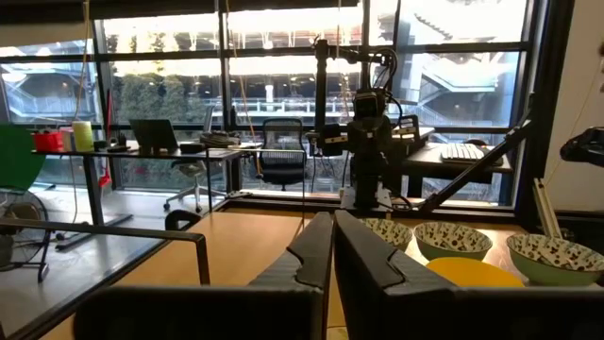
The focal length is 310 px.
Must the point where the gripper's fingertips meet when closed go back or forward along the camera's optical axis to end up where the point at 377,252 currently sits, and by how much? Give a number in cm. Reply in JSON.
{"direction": "back", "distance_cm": 3.7}

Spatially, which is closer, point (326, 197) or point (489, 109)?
point (326, 197)

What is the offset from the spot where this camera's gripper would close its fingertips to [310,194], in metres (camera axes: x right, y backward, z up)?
(0.008, -0.792, -0.043)

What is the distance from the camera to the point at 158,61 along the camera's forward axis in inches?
129.19

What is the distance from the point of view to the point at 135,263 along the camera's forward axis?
0.507 m

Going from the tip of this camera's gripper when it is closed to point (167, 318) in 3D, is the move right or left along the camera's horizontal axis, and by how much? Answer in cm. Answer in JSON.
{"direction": "left", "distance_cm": 2.6}

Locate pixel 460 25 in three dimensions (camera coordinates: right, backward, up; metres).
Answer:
(1.419, -2.767, 1.343)

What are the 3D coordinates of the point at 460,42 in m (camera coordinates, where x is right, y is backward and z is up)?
(1.432, -2.795, 1.199)

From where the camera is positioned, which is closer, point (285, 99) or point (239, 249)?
point (239, 249)

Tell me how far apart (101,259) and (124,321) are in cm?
280.8

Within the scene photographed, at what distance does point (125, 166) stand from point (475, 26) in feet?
12.751

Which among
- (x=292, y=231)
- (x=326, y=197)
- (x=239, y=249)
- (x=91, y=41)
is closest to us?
(x=239, y=249)

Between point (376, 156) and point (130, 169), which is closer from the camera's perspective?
point (376, 156)

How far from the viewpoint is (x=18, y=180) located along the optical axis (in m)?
2.622

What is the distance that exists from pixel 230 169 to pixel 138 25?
204.8 cm

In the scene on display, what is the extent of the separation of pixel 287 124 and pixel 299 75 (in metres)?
0.513

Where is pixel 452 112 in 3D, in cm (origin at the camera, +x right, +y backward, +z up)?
(141.9, -292.0, 57.7)

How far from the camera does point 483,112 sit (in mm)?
2877

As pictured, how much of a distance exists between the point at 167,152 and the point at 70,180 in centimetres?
190.2

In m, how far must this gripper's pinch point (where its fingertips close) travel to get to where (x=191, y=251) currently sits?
0.521

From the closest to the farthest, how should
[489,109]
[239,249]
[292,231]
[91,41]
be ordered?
[239,249], [292,231], [489,109], [91,41]

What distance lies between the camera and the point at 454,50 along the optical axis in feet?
9.236

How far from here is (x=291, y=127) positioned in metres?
3.176

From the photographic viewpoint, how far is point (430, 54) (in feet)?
9.368

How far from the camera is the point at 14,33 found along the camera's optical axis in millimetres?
3316

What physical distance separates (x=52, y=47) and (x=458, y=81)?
14.065ft

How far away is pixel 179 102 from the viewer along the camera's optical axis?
334.2 centimetres
